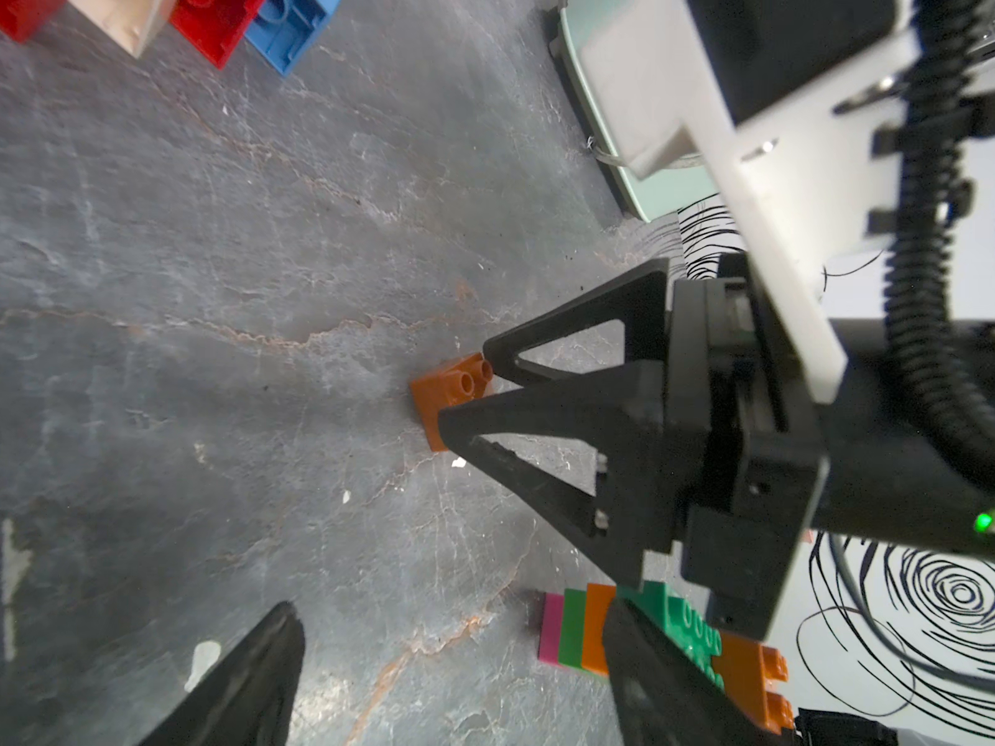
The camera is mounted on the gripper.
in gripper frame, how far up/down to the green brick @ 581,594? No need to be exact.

down 9 centimetres

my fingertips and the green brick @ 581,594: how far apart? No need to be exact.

13 centimetres

